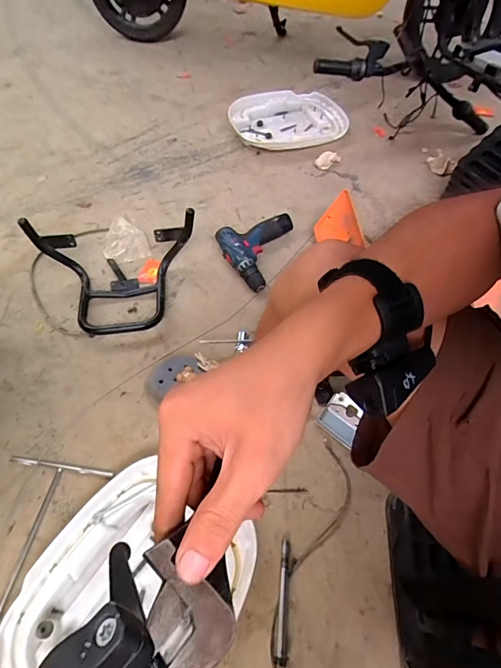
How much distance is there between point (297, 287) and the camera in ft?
1.141

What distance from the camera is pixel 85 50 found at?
139.8 cm

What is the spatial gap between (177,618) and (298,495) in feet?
1.708

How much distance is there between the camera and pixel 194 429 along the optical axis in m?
0.207

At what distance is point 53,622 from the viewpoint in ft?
1.867

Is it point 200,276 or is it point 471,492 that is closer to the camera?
point 471,492

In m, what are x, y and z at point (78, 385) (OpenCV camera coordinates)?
(-0.332, 0.096, 0.764)

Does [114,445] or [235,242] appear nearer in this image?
[114,445]

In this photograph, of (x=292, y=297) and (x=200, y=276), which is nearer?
(x=292, y=297)

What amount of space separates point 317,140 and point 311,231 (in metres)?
0.399

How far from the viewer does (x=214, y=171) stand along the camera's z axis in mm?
1133

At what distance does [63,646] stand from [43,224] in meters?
1.022

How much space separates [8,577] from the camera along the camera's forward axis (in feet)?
1.986

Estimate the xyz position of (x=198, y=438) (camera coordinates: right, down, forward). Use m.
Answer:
(-0.027, 0.054, 0.210)

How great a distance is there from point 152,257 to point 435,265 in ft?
2.549

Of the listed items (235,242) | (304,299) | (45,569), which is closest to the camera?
(304,299)

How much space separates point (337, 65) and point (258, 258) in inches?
25.02

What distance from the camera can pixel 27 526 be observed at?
64.0 centimetres

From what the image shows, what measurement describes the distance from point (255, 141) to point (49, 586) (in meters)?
1.177

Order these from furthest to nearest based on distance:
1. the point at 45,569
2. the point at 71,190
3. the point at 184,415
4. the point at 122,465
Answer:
the point at 71,190
the point at 122,465
the point at 45,569
the point at 184,415

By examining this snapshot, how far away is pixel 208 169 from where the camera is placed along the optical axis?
1132 mm

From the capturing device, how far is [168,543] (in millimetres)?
207

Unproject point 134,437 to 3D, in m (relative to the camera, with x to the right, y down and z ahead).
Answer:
(-0.208, 0.184, 0.719)
